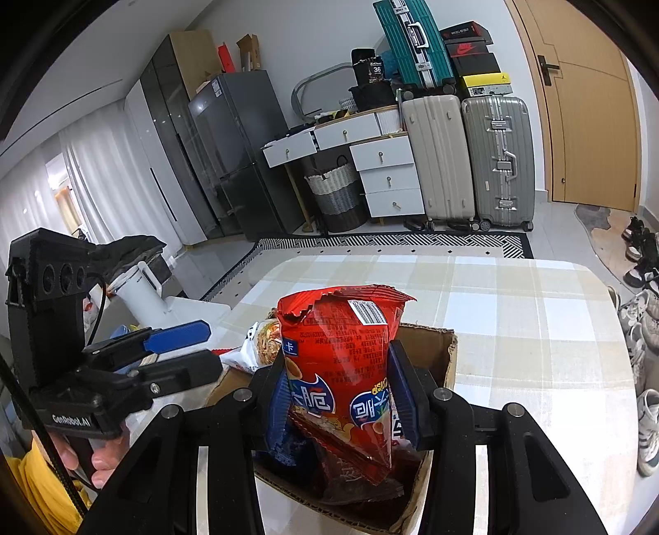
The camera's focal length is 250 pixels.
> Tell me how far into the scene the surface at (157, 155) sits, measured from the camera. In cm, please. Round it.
203 cm.
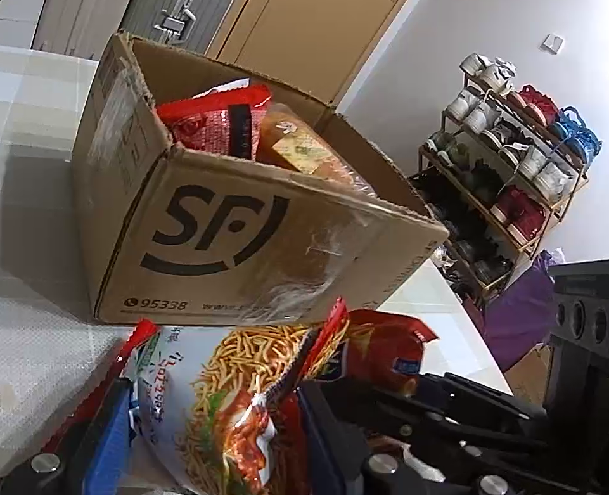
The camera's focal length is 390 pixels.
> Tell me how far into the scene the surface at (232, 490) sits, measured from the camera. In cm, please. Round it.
9 cm.
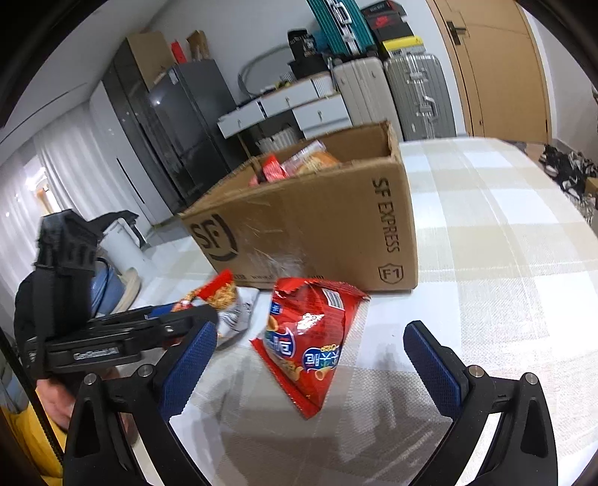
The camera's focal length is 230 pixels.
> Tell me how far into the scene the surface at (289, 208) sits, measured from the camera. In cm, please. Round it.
14 cm.
